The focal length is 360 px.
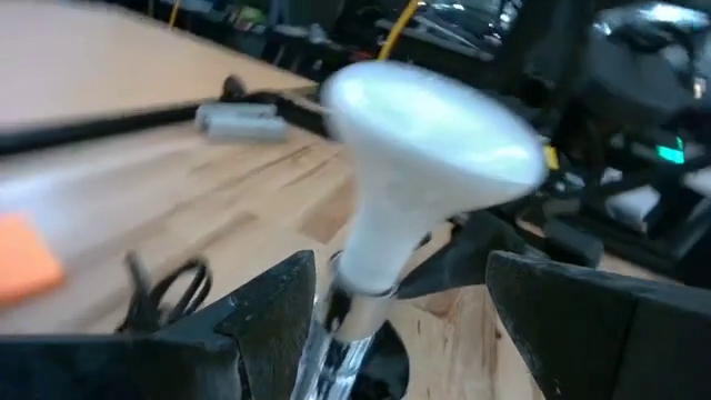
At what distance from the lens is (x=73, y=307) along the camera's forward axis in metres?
0.207

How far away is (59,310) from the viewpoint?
0.203m

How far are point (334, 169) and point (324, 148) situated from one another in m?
0.075

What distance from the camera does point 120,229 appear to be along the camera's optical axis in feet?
0.900

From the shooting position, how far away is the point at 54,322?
0.643ft

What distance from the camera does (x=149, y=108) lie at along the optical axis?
0.457m

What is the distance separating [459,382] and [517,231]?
11.2 cm

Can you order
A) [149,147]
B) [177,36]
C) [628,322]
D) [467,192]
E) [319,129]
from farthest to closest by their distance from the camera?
[177,36]
[319,129]
[149,147]
[467,192]
[628,322]

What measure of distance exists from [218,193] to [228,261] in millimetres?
105

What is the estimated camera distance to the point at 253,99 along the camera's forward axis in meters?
0.608

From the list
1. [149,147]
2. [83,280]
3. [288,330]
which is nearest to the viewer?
[288,330]

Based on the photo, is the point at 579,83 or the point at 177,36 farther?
the point at 177,36

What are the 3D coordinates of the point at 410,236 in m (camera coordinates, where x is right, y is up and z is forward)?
(0.021, -0.013, 0.147)

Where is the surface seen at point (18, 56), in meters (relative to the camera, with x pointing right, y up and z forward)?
(-0.493, 0.216, 0.517)

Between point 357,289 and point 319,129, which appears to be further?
point 319,129

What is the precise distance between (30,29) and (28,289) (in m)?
0.690

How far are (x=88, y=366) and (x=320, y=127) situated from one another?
622 mm

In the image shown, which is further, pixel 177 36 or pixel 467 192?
pixel 177 36

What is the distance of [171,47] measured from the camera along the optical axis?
0.868 m

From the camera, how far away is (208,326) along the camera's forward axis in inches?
2.40

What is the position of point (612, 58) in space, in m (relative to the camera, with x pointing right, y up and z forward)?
(0.163, 0.094, 0.229)

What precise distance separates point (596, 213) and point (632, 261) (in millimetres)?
93

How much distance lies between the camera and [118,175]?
1.104 feet
